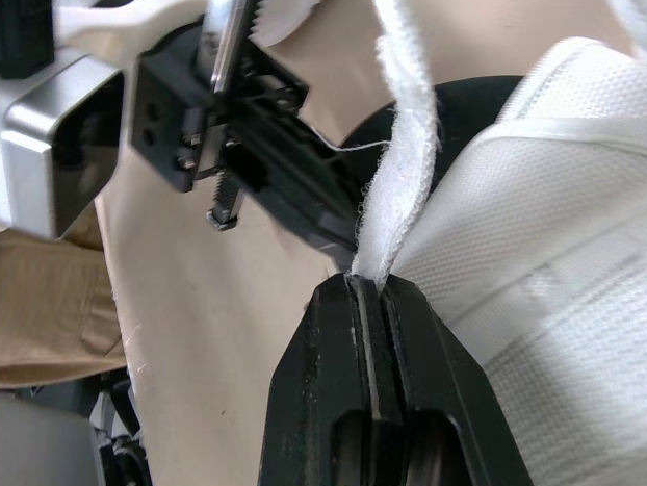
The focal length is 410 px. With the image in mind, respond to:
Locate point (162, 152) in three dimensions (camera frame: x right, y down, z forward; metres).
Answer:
(-0.055, -0.031, 0.138)

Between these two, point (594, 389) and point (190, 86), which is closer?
point (594, 389)

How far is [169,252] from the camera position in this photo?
260 millimetres

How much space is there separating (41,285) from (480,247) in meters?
0.68

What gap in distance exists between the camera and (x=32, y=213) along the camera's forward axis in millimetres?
108

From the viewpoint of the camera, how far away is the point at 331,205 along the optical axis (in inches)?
4.95

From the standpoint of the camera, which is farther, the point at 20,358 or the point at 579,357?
the point at 20,358

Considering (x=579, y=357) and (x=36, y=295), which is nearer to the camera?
(x=579, y=357)

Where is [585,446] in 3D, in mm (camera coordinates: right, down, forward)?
(45, 35, 68)

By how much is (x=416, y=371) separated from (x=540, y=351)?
33mm

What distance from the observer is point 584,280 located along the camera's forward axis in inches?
3.11

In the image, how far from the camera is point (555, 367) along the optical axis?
0.07 m

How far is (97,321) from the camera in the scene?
65.6 centimetres

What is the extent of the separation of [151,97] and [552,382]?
0.14m

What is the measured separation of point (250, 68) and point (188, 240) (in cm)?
13.3

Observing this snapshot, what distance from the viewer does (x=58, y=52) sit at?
0.356 feet

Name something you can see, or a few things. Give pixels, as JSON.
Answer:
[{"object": "white strap", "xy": [406, 149]}]

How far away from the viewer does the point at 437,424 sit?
0.186 ft
